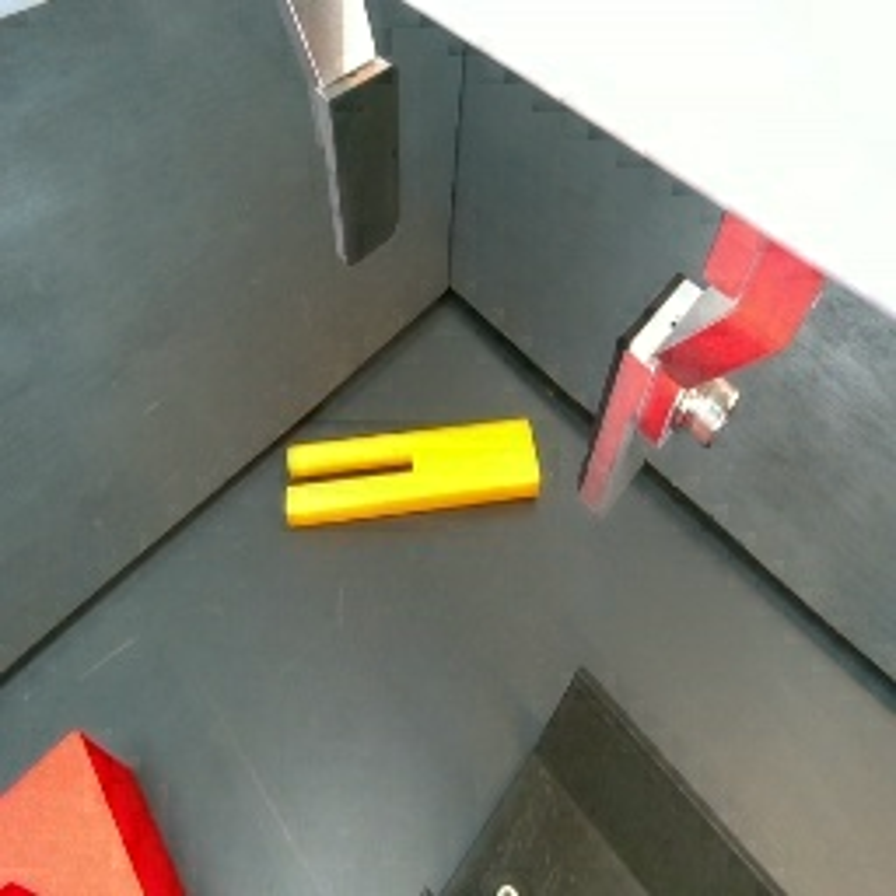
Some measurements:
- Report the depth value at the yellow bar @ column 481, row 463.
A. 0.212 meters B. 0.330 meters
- B
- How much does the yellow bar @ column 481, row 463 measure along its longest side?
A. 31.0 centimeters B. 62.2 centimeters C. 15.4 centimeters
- C
